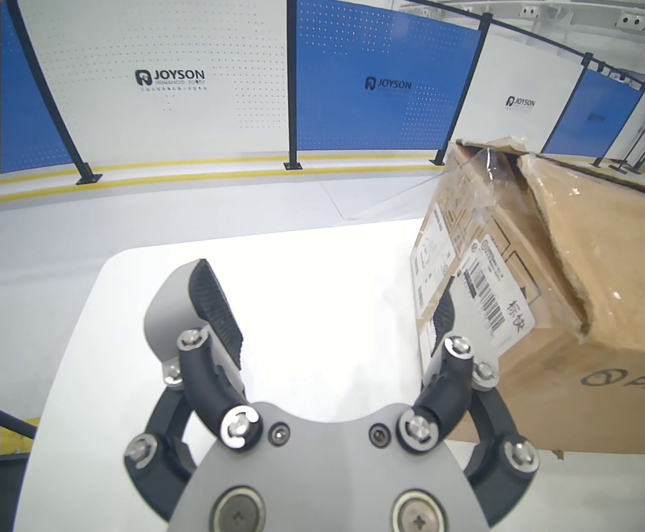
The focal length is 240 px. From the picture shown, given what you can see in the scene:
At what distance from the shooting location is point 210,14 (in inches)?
49.70

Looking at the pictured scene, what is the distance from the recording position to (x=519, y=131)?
2350 millimetres

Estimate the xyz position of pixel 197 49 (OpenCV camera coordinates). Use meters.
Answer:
(-0.787, -1.306, 1.351)

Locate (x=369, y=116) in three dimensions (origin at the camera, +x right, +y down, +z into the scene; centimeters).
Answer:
(34.0, -123.3, 193.9)

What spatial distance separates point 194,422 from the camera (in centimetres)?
19.2

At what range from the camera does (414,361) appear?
9.59 inches

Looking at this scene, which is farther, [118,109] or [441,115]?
[441,115]

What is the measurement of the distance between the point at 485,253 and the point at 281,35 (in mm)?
1971

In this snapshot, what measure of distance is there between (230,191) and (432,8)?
6.205 feet

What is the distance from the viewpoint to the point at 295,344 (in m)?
0.248

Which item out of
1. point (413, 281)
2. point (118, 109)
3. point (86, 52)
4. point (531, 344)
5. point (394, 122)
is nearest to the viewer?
point (531, 344)

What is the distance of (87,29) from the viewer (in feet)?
3.627

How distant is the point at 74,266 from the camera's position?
1.094 meters

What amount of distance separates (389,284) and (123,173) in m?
2.137

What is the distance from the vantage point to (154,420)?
0.071 meters

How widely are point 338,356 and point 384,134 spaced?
7.490 ft

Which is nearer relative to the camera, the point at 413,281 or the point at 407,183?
the point at 413,281

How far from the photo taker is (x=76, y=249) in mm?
1173

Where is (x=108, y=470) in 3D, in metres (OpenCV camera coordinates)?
(-0.164, 0.152, 0.161)

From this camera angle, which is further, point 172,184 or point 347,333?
point 172,184

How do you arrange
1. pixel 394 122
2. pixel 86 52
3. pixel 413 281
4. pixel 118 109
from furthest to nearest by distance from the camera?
pixel 394 122, pixel 118 109, pixel 86 52, pixel 413 281

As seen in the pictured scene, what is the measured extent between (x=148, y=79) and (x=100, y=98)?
31.7 cm

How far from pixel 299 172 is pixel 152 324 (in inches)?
82.03
